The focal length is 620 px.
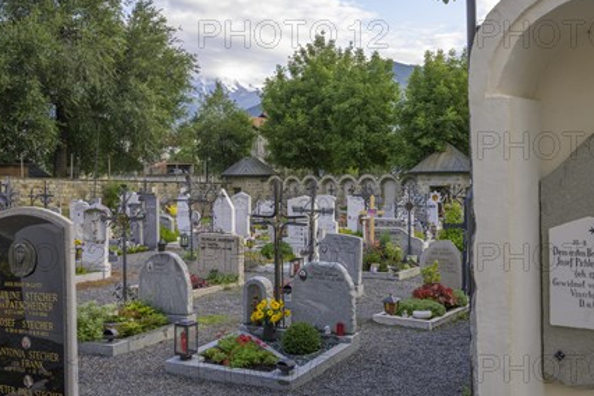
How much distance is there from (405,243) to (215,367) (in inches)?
417

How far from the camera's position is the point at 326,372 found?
808cm

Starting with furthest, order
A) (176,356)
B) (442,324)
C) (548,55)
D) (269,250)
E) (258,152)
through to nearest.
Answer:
(258,152), (269,250), (442,324), (176,356), (548,55)

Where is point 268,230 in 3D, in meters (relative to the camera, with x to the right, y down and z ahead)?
(-1.04, 1.20, 22.90)

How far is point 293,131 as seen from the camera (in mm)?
40970

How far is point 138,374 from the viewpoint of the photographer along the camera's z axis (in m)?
8.24

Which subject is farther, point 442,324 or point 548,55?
point 442,324

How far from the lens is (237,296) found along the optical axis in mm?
13450

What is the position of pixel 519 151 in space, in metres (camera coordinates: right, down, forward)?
(1.38, -0.29, 3.75)

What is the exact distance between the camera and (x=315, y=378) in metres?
7.87

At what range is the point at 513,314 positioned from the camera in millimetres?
3690

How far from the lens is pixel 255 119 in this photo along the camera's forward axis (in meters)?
70.3

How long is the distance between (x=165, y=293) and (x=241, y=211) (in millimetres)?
12033

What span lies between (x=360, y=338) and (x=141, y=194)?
46.8 feet

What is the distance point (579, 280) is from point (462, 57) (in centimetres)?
3997

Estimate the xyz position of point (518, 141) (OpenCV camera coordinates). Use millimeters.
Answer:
(1358, -347, 3726)

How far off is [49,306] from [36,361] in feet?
1.81

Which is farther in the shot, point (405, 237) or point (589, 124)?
point (405, 237)

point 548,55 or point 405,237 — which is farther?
point 405,237

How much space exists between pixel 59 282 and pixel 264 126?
37.3 metres

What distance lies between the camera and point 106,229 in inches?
646

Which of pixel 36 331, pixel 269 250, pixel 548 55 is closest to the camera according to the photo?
pixel 548 55

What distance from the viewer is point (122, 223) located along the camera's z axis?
1364 centimetres
